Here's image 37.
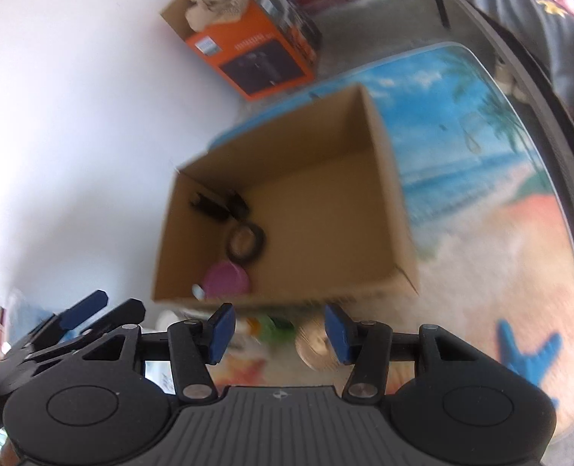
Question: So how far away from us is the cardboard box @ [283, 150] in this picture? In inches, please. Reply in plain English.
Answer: The distance between the camera and the cardboard box @ [283, 150] comes out to 14.5 in.

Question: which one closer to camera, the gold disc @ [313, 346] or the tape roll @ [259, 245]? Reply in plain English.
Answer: For the gold disc @ [313, 346] versus the tape roll @ [259, 245], closer to the camera is the gold disc.

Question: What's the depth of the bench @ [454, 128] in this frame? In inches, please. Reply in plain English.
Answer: The bench @ [454, 128] is at a depth of 11.7 in.

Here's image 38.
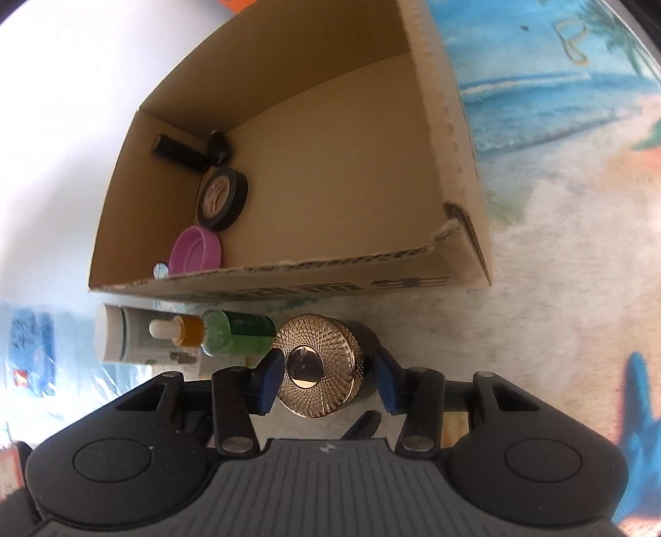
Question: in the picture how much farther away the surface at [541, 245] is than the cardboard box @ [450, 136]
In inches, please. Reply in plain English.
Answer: The depth gap between the cardboard box @ [450, 136] and the farther surface at [541, 245] is 2.9 in.

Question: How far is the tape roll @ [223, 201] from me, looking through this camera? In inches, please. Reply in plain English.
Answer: In this image, the depth of the tape roll @ [223, 201] is roughly 11.0 in.

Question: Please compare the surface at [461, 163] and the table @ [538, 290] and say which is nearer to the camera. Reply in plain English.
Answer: The surface at [461, 163] and the table @ [538, 290] differ in depth, and the closer of them is the surface at [461, 163].

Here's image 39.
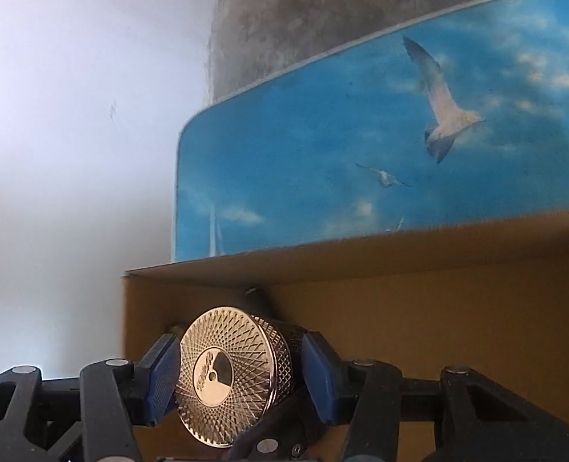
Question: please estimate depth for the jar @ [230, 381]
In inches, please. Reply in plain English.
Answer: The depth at the jar @ [230, 381] is 5.0 in.

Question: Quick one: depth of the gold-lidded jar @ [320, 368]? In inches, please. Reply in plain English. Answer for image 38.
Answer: The depth at the gold-lidded jar @ [320, 368] is 5.3 in.

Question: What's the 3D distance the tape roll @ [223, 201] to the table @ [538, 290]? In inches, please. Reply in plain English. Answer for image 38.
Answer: The straight-line distance between the tape roll @ [223, 201] and the table @ [538, 290] is 10.6 in.

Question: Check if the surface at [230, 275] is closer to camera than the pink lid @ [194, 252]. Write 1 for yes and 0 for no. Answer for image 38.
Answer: 1

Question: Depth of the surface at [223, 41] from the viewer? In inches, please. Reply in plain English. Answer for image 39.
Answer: The distance between the lens and the surface at [223, 41] is 43.7 in.

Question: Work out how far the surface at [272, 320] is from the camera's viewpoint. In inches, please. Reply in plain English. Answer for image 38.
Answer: Relative to the camera, the surface at [272, 320] sits at a depth of 8.8 in.

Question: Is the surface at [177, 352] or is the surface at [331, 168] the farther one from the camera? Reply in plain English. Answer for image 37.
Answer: Seen from the camera, of the surface at [177, 352] and the surface at [331, 168] the further one is the surface at [331, 168].

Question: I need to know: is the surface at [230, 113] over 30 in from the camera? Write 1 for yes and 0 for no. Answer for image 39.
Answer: 0

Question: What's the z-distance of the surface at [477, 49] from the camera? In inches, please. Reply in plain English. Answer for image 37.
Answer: The depth of the surface at [477, 49] is 29.3 in.

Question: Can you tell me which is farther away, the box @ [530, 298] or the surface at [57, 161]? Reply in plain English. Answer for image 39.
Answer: Between the box @ [530, 298] and the surface at [57, 161], the more distant from the lens is the surface at [57, 161].

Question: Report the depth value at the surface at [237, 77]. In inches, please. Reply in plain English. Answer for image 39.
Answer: The estimated depth of the surface at [237, 77] from the camera is 41.5 in.

